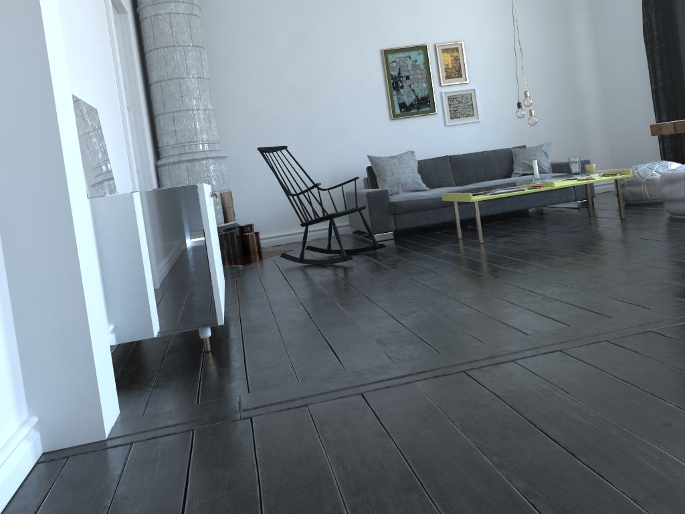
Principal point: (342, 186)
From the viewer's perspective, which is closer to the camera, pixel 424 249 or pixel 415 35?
pixel 424 249

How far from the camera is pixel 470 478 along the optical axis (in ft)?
4.17

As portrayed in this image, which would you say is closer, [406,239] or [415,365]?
[415,365]

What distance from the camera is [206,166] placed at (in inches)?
226

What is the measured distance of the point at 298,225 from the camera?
6.57 metres

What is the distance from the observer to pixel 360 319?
2.76m

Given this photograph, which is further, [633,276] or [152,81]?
[152,81]

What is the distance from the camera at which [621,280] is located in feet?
9.22

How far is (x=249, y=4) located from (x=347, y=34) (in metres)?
1.13

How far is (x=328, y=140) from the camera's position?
6.64 meters

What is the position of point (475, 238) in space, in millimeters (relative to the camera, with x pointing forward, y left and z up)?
(4860, -1095, -428)

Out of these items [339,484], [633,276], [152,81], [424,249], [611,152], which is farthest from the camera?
[611,152]

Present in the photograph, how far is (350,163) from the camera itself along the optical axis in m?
6.69

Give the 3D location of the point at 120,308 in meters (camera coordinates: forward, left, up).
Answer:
(2.44, 0.92, -0.51)

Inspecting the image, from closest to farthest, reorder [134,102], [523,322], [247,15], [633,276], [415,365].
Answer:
[415,365], [523,322], [633,276], [134,102], [247,15]

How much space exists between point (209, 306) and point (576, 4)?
648 cm

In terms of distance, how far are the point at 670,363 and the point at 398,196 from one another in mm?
4052

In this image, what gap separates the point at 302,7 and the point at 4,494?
5854 mm

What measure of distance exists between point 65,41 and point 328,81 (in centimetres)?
401

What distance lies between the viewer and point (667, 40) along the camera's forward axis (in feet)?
19.6

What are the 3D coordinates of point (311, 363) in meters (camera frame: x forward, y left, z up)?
(2.21, 0.12, -0.66)

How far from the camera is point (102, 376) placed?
5.94 ft

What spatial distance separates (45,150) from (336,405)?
3.76 feet
